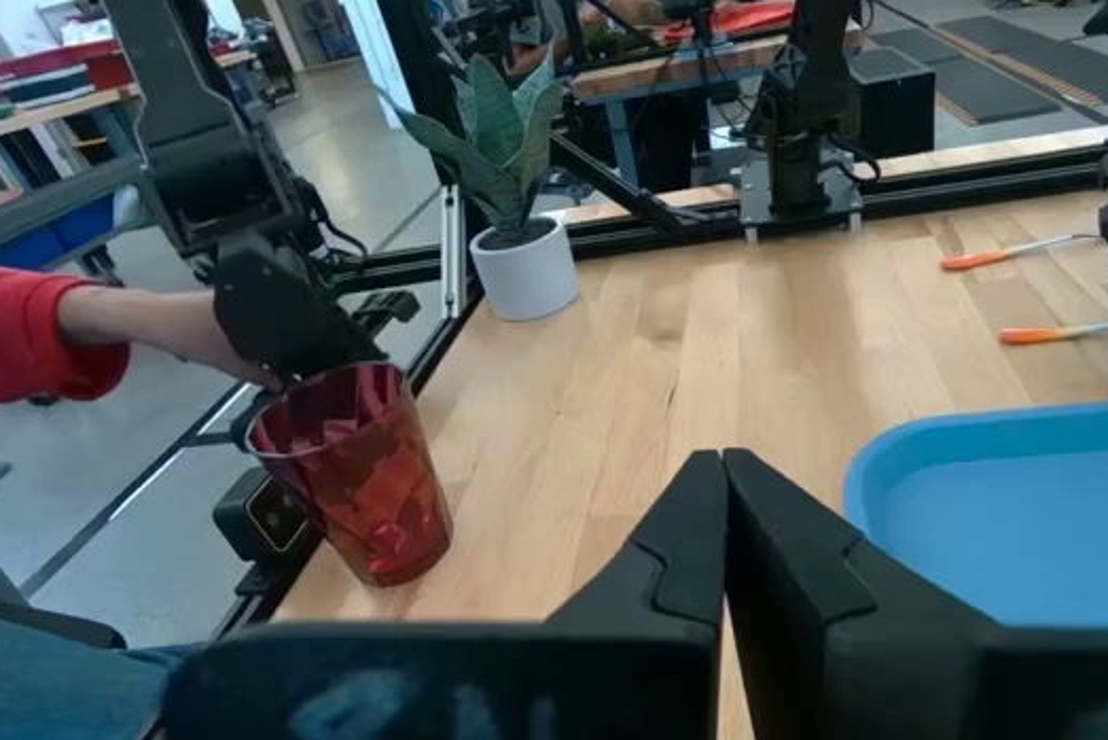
Which way in the image would the potted plant need to slide to cover the cup, left or right? Answer: Left
Does the potted plant fall short of being as far from the camera as the cup? Answer: No
Poking the cup so it drifts toward the potted plant: right or left side, as the camera sees it? Answer: Left
Does reaching the cup with the camera take a longer move than reaching the potted plant? Answer: No
